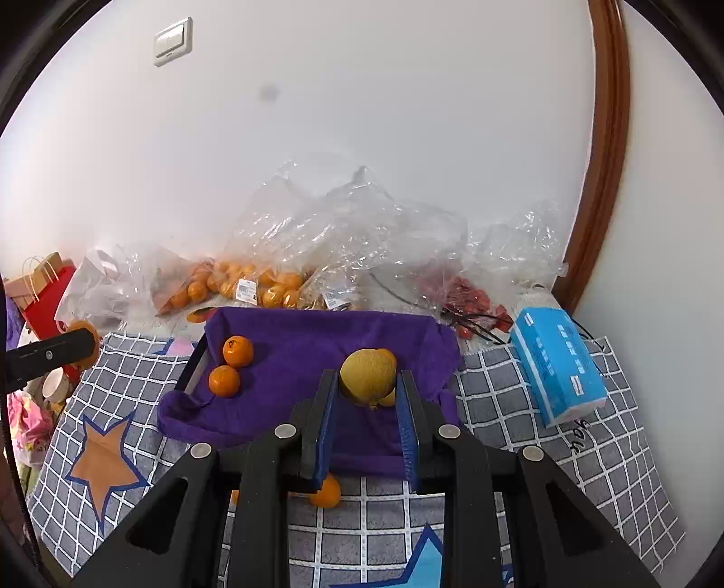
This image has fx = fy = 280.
depth margin the spot at pixel column 437, row 201 over the spot at pixel column 302, row 125 (centimeters): 7.8
the yellow fruit @ column 368, row 376 distance from lens (centimeters): 11.2
distant one of the spot at pixel column 327, row 433, the spot at pixel column 567, row 392: spot at pixel column 567, row 392
lens-to-spot at pixel column 361, row 284 distance (centimeters): 40.0
